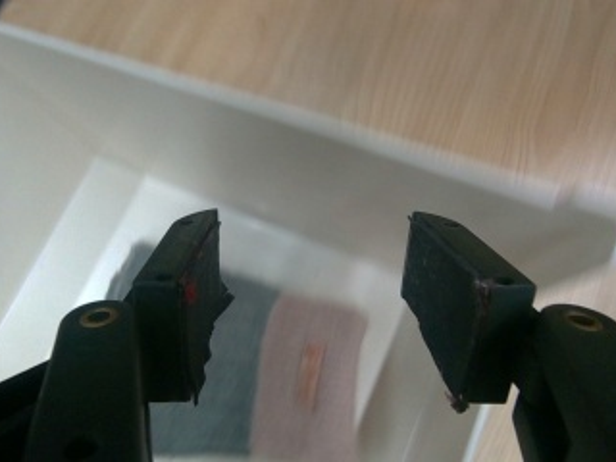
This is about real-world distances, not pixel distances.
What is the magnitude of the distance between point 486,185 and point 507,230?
0.032 meters

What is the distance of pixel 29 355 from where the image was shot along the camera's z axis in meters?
0.259

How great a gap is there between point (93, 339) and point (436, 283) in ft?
0.222

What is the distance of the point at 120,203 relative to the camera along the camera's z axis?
28.7 cm

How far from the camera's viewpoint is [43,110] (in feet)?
0.805

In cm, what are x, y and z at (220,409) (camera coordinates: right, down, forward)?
(-5.1, 10.3, 23.7)

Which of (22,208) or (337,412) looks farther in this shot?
(22,208)

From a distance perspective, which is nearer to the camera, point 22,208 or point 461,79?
point 22,208

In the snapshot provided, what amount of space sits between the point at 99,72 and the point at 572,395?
7.17 inches

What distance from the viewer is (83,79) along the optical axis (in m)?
0.179

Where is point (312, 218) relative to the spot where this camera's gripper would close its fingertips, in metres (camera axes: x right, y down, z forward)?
(0.001, -0.013, 0.117)

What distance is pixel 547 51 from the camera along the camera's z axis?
289mm

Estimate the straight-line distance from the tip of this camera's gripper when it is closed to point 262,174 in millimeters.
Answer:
96

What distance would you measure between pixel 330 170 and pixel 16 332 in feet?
0.803

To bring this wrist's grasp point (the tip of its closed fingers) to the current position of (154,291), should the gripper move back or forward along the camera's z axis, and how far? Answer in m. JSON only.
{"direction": "back", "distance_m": 0.041}

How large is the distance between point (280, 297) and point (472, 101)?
181mm

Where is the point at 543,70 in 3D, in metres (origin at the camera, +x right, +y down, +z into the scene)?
(0.154, -0.106, 0.285)

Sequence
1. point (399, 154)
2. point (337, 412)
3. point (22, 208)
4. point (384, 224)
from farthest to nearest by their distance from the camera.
1. point (22, 208)
2. point (337, 412)
3. point (384, 224)
4. point (399, 154)

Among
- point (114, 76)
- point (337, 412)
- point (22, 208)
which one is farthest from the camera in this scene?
point (22, 208)

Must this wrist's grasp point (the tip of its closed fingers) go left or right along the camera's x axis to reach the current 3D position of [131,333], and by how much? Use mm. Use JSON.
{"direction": "left", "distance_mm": 29}

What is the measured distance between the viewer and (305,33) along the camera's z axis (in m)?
0.316

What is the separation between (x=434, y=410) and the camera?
220 mm

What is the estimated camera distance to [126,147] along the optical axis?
0.827 feet

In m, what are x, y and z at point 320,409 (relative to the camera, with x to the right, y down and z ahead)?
(0.006, 0.099, 0.233)

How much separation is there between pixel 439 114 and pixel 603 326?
23.7 centimetres

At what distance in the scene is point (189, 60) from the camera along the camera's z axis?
32.3cm

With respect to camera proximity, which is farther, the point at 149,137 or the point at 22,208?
the point at 22,208
